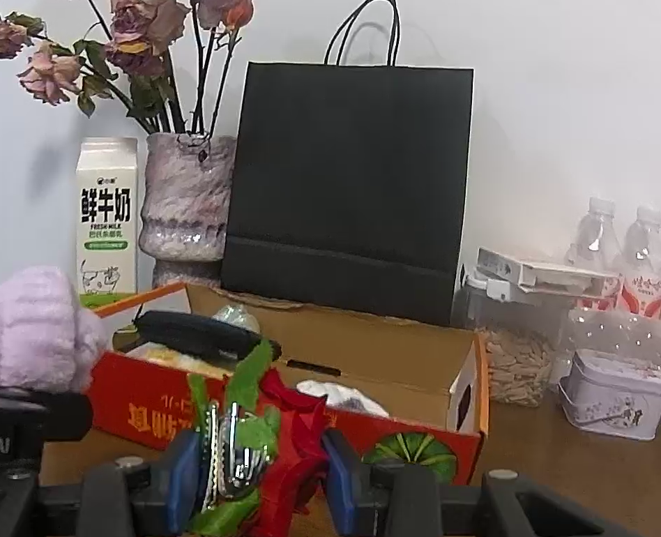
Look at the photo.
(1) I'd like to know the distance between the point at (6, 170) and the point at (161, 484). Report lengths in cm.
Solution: approx. 91.4 centimeters
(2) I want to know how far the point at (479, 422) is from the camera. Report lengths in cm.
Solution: approx. 29.6 centimeters
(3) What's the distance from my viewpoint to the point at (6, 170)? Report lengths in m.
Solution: approx. 0.790 meters
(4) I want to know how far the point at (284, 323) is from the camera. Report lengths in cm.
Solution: approx. 53.8 centimeters
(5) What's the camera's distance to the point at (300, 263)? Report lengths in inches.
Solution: approx. 21.3 inches
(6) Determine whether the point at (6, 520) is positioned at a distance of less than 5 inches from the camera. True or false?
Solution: true
